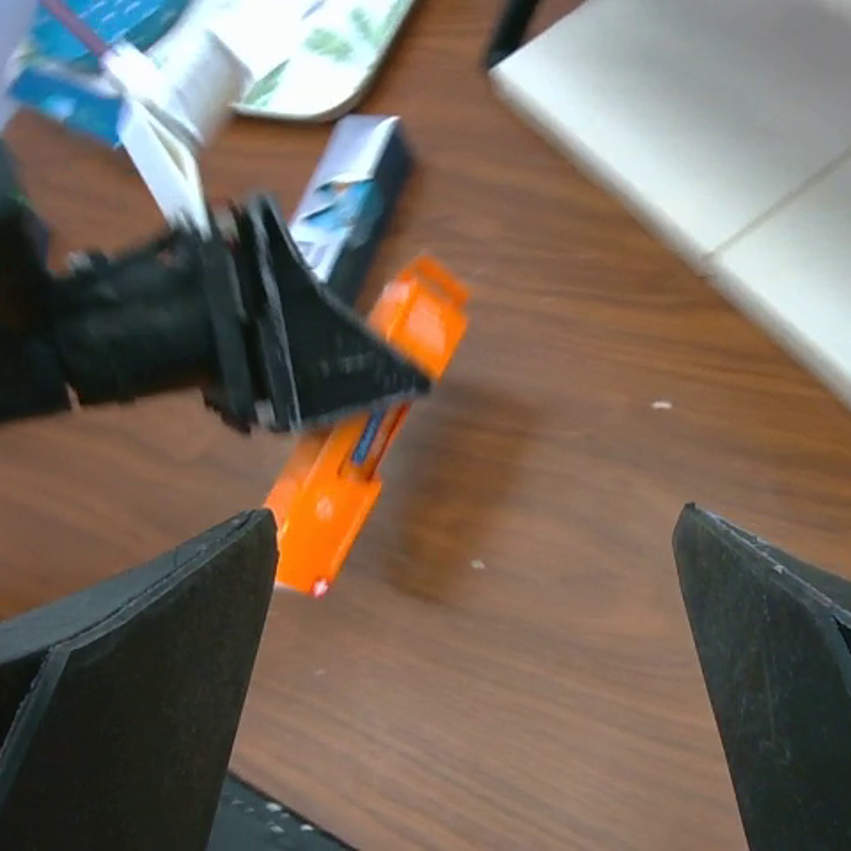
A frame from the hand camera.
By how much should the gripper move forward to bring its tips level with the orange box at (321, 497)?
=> ~11 cm.
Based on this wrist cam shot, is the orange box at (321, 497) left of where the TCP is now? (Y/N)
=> Y.
